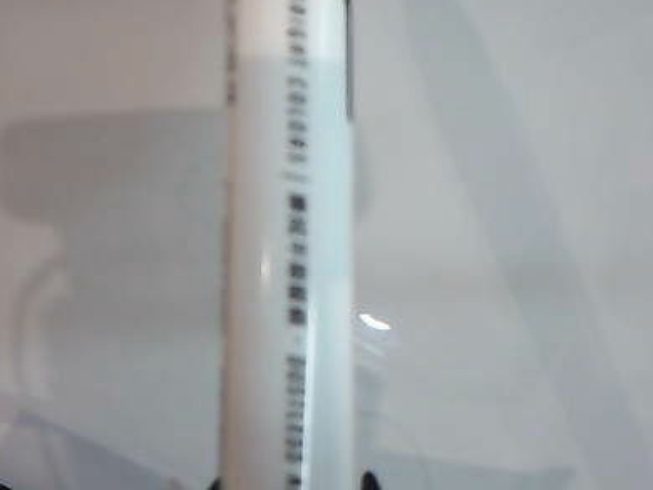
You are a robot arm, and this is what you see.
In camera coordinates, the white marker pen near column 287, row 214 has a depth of 8.7 cm.
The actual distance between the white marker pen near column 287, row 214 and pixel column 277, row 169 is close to 0.5 cm.
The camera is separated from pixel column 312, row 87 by 8.9 cm.
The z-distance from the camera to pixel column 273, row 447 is 8.6 cm.
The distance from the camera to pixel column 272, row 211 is 8.7 cm.
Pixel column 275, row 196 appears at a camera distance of 8.7 cm.
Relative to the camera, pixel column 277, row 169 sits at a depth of 8.7 cm.
